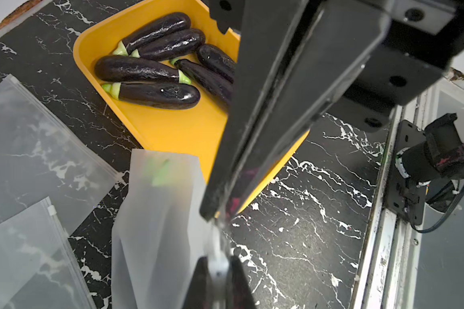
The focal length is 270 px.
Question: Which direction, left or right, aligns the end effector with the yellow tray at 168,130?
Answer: left

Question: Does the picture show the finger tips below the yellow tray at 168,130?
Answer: yes

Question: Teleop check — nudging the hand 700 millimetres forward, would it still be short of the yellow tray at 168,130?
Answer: no

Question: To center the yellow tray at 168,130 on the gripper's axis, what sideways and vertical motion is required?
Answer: left 85 millimetres, down 130 millimetres

